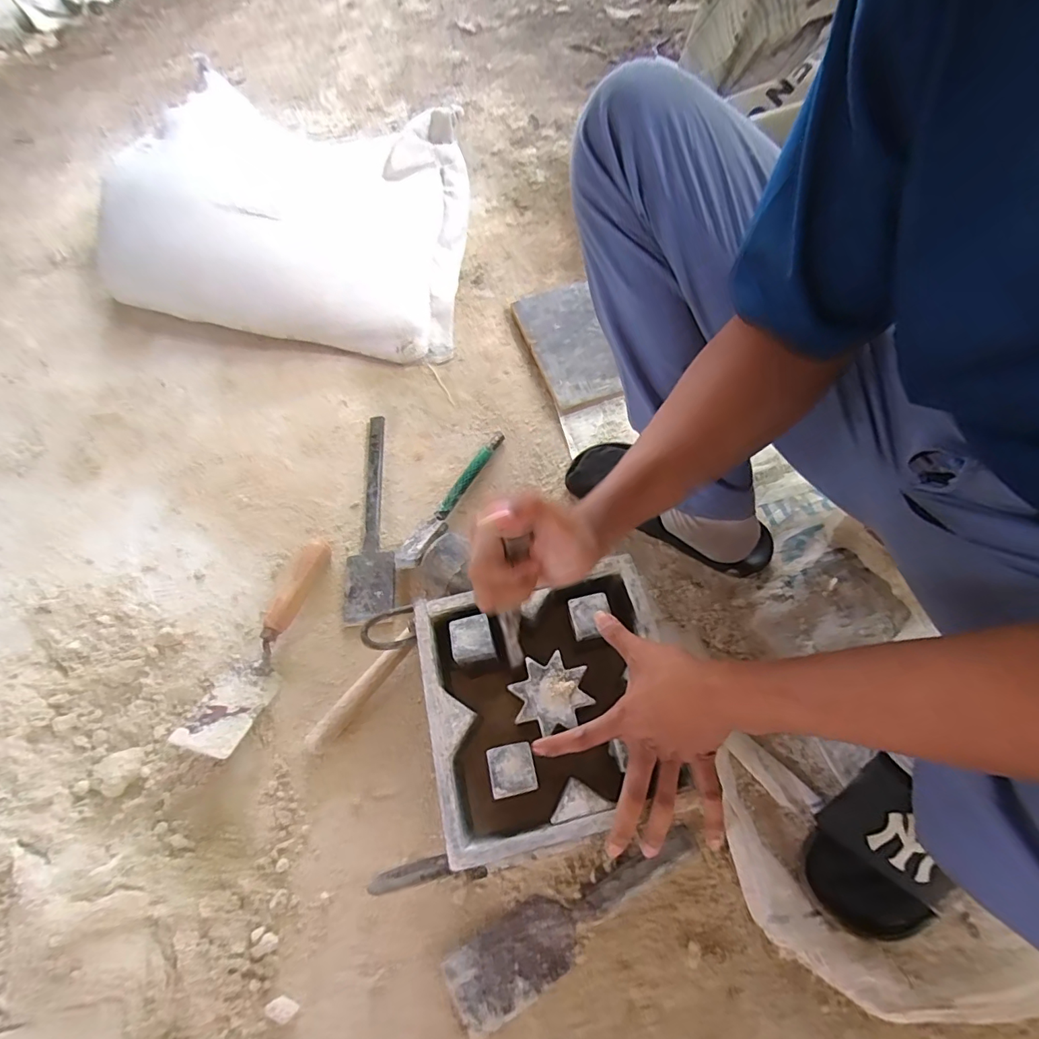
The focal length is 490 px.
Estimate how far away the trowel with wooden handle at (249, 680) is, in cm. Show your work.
Edge pixels: (330, 546), (188, 751)
True size ≈ 30.4 cm
Size in pixels = √((330 − 188)² + (751 − 546)²) = 249 px
Distance from the camera = focal length × true size ÷ size in pixels = 490 × 30.4 ÷ 249 = 59.8 cm
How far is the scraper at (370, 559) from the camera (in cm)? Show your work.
Edge pixels: (370, 419), (370, 618)
True size ≈ 28.0 cm
Size in pixels = 618 − 419 = 199 px
Distance from the camera = focal length × true size ÷ size in pixels = 490 × 28.0 ÷ 199 = 68.9 cm
